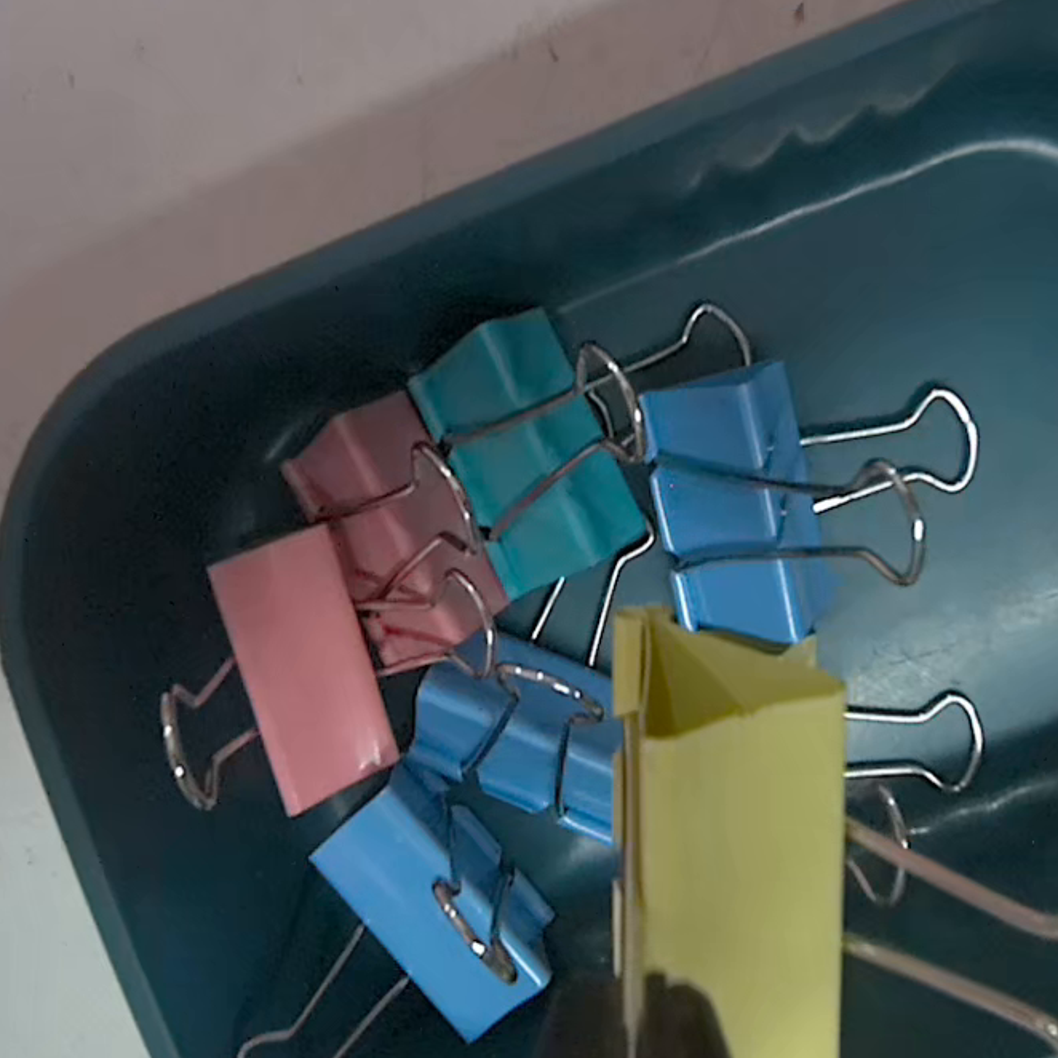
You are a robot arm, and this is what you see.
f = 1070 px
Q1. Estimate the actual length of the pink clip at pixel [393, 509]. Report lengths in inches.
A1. 2.0 in.

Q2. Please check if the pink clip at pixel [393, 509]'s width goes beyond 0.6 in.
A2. Yes.

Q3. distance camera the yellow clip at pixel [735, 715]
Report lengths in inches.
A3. 4.5 in.

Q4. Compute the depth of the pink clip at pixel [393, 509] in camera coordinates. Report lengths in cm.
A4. 21.7 cm.

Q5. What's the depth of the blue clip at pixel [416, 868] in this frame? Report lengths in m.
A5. 0.217 m.

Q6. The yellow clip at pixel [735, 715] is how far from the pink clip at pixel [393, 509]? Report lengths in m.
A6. 0.120 m.

